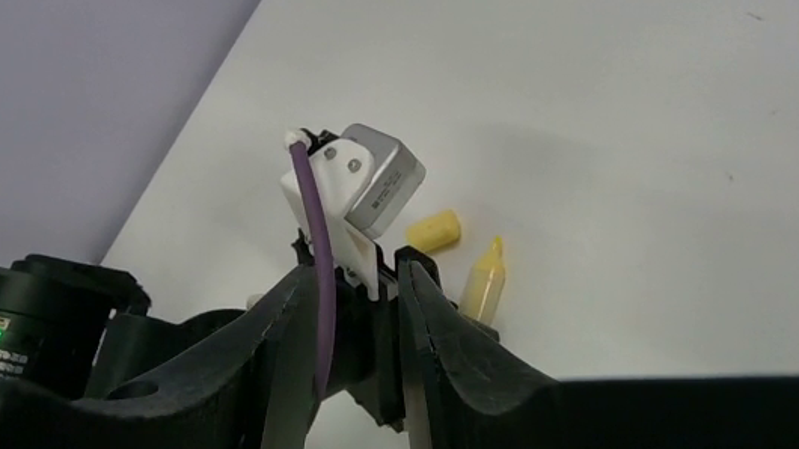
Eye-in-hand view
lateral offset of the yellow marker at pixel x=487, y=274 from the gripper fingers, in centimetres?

7.6 centimetres to the right, roughly.

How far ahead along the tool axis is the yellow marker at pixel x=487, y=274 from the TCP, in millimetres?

Still 125 millimetres.

